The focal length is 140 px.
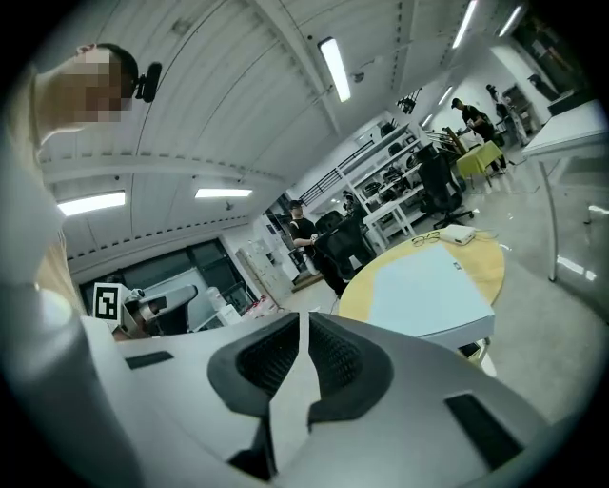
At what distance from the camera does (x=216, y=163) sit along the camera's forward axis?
6.561 feet

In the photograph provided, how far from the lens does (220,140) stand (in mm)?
1657

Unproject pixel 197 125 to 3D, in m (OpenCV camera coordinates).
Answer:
(-1.318, -1.451, 1.222)

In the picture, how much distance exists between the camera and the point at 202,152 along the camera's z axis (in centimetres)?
164.2

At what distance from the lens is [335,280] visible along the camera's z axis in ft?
6.757

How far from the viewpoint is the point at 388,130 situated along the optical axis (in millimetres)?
2261

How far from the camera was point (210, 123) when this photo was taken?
1.322m

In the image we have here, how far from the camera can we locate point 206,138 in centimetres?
147.6

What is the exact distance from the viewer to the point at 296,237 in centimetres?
203.3

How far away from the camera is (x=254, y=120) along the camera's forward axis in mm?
1682
